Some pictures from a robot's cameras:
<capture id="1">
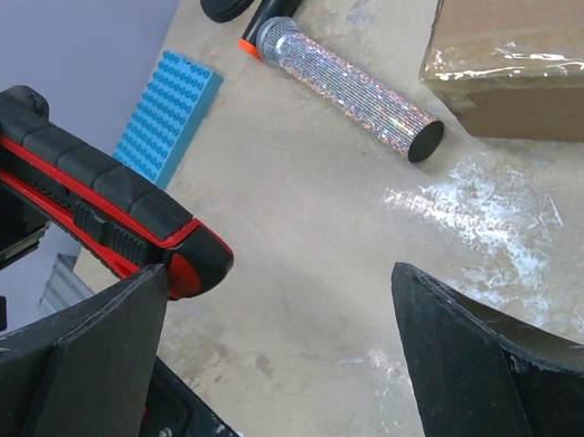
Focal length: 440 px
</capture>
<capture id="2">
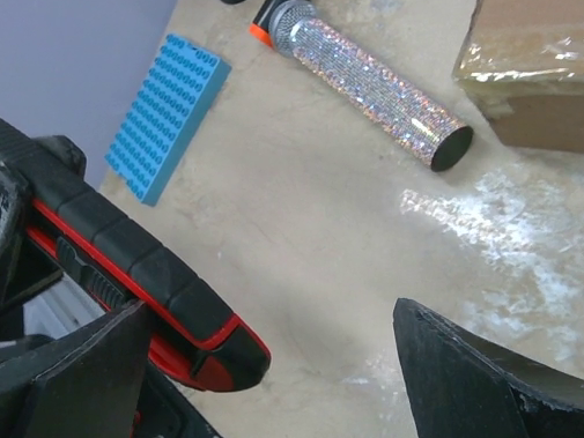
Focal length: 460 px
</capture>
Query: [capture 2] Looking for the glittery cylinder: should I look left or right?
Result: right
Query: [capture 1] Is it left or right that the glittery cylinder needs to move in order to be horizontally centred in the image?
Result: left
